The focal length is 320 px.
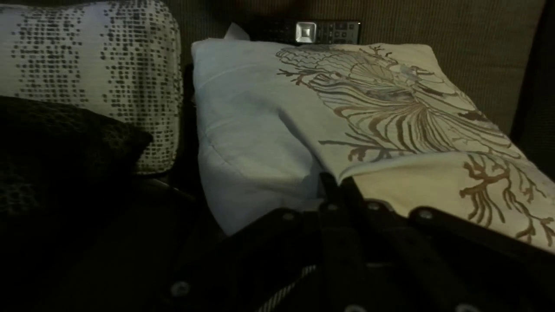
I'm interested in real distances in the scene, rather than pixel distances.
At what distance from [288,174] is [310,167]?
0.012 meters

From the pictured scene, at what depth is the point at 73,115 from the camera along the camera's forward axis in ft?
1.373

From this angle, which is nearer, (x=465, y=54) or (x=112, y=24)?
(x=112, y=24)

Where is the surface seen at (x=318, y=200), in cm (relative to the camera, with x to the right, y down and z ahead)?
(2.0, 2.2, 16.7)

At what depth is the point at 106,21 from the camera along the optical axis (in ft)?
1.544

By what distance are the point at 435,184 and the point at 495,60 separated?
54.5 centimetres

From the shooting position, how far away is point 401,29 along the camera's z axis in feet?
1.903

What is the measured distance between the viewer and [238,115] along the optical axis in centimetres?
19.7

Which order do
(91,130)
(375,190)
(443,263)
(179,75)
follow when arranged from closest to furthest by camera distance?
1. (443,263)
2. (375,190)
3. (91,130)
4. (179,75)

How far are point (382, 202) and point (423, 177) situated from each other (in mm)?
57

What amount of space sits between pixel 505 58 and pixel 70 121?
2.336 feet

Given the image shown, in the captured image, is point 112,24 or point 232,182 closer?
point 232,182

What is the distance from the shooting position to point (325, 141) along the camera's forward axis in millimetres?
177

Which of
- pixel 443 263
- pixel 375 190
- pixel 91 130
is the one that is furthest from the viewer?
pixel 91 130

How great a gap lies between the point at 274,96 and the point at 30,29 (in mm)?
465

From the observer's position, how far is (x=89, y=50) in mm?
462

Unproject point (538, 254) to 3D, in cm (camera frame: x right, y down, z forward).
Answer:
(8.0, 3.0, 9.8)

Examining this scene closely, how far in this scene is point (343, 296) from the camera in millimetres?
74

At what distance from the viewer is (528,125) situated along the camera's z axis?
0.599 metres

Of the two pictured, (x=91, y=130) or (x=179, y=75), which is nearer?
(x=91, y=130)

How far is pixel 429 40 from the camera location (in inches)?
22.91

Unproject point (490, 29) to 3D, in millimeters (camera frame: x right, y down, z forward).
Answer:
(378, -231, 572)

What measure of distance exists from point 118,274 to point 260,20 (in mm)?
468
